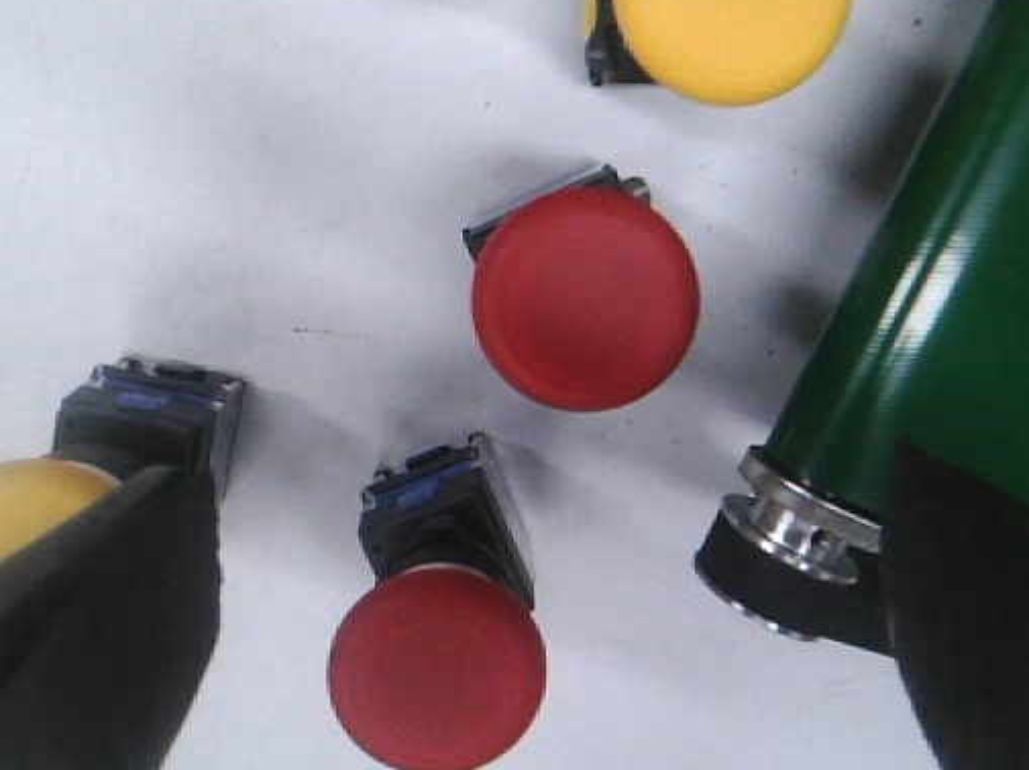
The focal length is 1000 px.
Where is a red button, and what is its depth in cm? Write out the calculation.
Location: (437, 656)
Edge pixels: (331, 671), (545, 671)
Size in the image = 545 - 331 = 214 px
Actual size ≈ 3.7 cm
Distance = focal length * actual size / size in the image = 1000 * 3.7 / 214 = 17.3 cm
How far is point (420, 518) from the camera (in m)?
0.21
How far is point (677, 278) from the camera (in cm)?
16.5
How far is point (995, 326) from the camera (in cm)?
17.4
